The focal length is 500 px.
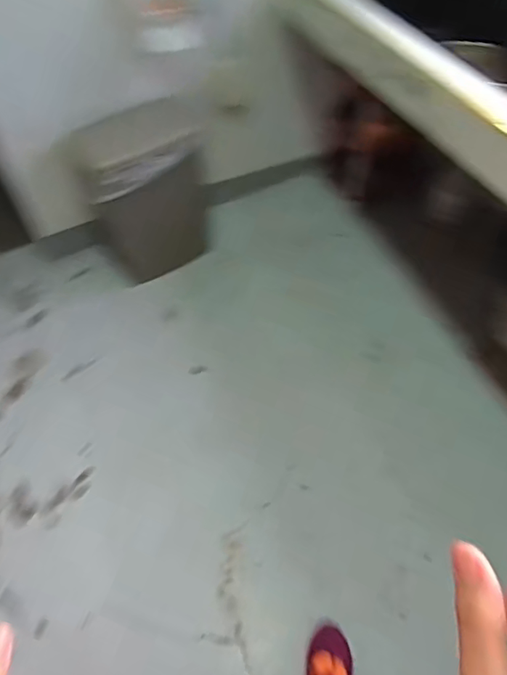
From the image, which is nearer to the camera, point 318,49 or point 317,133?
point 318,49

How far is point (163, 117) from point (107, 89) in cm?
20.1

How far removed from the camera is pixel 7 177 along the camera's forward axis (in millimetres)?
1465

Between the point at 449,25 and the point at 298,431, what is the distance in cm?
130.4

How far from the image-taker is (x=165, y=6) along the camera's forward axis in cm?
126.0

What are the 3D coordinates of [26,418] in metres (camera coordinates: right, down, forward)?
(-0.679, 0.237, 1.497)

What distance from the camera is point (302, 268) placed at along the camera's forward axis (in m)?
1.656

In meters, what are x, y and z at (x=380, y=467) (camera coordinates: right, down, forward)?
(0.351, 0.353, 1.503)

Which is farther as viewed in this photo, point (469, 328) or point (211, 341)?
point (211, 341)

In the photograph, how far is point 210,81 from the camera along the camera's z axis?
58.46 inches

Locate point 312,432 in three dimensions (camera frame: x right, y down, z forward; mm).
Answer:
(173, 274, 1570)

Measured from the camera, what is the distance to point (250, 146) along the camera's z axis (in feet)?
5.482

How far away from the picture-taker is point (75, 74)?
1.273 metres

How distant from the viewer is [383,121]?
1.566 metres

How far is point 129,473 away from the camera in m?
1.434

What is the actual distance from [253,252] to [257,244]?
0.032 metres

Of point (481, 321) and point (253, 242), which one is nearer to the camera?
point (481, 321)

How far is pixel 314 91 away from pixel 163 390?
3.602 feet

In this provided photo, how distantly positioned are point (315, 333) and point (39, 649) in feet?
3.525

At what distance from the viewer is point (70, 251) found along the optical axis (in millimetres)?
1763

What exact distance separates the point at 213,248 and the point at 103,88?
24.98 inches
